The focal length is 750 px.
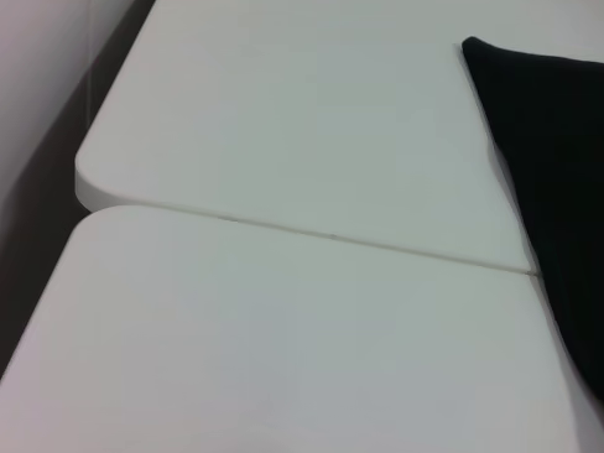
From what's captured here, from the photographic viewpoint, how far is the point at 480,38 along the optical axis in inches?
24.05

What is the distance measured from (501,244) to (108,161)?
209mm

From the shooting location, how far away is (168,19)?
0.53 m

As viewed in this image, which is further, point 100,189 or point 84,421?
point 100,189

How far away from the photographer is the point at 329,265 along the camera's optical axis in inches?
14.14

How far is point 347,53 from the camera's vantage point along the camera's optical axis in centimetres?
54.2

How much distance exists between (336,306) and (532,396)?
91 mm

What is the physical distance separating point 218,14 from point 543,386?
359 millimetres

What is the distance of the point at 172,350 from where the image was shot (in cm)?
30.0

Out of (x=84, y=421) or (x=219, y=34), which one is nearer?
(x=84, y=421)

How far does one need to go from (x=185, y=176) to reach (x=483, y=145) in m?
0.20

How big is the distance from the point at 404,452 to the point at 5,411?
14.3 cm

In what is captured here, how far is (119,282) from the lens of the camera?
1.062 ft

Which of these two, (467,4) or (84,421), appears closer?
(84,421)

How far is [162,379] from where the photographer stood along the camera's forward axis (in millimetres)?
288

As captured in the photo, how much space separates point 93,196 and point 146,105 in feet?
0.28

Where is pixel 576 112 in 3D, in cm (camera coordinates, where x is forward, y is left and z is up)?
(53.1, -19.2, 8.0)

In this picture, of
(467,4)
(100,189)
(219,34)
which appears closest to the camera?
(100,189)

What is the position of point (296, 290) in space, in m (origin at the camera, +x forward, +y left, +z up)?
(0.341, 0.003, -0.029)

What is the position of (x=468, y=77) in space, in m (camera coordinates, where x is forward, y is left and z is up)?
(0.551, -0.122, 0.109)

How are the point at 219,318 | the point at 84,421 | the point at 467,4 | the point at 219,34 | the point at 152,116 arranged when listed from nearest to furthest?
the point at 84,421, the point at 219,318, the point at 152,116, the point at 219,34, the point at 467,4

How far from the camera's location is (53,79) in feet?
1.54

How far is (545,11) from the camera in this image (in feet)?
2.27
